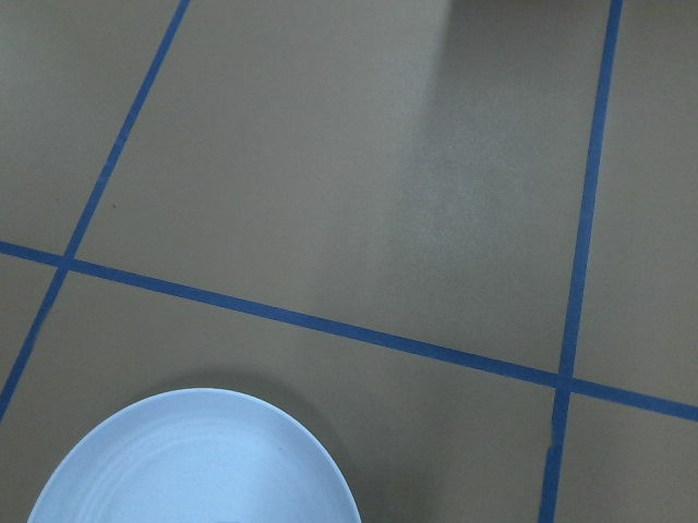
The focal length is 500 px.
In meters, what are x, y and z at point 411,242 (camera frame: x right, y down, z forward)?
(0.048, -0.014, 0.397)

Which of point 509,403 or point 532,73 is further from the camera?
point 532,73

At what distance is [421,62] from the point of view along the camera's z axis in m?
0.45

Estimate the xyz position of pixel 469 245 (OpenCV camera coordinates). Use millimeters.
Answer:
(93, -11, 392)

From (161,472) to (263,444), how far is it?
0.07 m

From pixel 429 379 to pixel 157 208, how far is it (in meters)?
0.26

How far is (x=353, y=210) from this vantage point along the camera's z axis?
0.41m

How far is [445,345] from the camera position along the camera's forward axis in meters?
0.37

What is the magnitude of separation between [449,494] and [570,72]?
0.35 m

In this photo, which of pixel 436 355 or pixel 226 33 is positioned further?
pixel 226 33

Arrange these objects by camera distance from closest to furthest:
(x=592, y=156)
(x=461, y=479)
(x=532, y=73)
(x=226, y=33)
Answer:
1. (x=461, y=479)
2. (x=592, y=156)
3. (x=532, y=73)
4. (x=226, y=33)

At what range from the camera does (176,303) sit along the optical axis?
397 millimetres

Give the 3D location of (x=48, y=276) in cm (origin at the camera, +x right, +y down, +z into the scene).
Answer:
(-24.8, 1.3, 41.3)

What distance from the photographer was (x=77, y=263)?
1.363ft

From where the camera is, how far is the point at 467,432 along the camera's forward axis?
1.154 ft

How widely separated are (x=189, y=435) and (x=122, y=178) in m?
0.23

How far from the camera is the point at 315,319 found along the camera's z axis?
38.5cm

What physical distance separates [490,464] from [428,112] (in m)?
0.28

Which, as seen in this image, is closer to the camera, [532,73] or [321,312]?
[321,312]

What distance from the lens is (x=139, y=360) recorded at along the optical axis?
0.39 metres

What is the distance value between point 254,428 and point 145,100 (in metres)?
0.31

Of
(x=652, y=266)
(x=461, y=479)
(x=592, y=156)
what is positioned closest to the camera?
(x=461, y=479)

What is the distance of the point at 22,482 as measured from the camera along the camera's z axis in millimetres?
365
